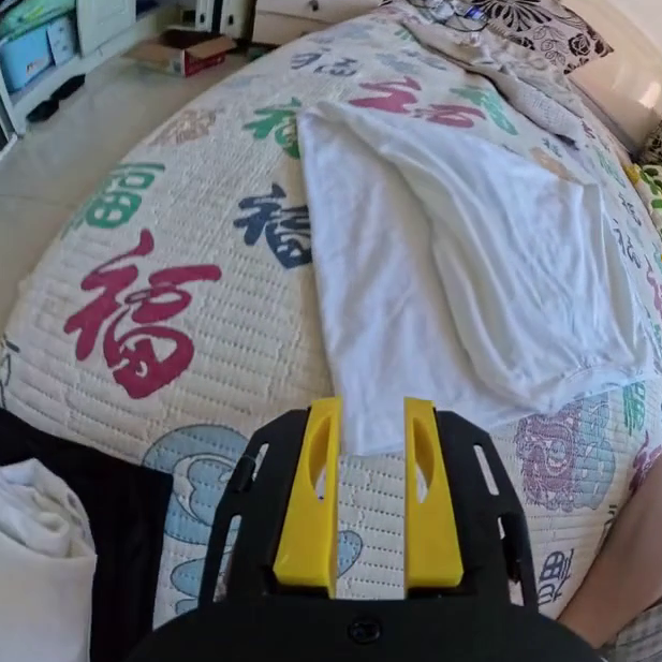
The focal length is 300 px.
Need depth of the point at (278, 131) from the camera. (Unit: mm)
about 310 mm
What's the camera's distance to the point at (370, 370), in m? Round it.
about 0.23 m
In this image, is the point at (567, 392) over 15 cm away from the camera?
yes
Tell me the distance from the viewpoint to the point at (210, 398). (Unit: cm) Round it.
about 20 cm
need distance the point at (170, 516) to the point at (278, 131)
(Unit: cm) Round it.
about 38 cm
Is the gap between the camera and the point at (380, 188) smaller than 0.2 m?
no
